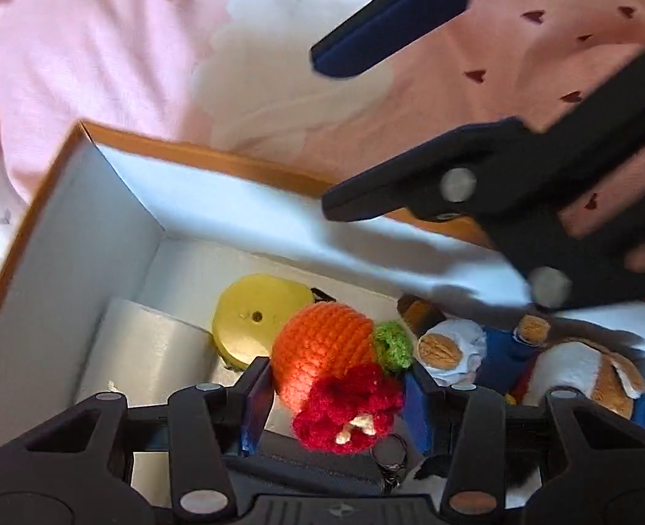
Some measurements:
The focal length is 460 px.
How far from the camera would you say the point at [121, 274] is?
229mm

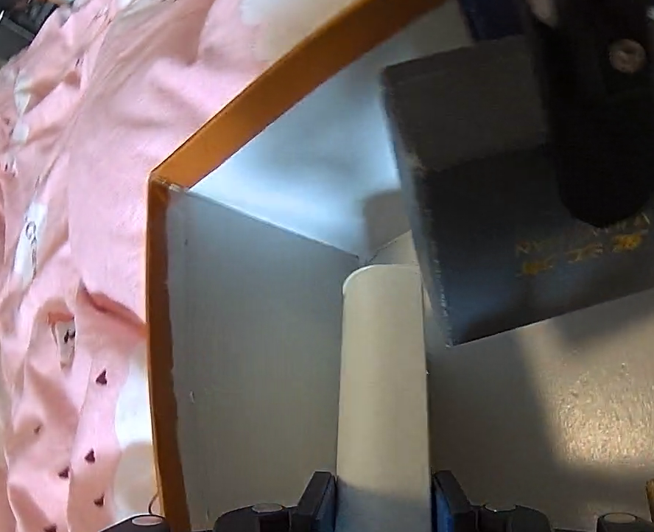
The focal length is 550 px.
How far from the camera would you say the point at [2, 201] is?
888mm

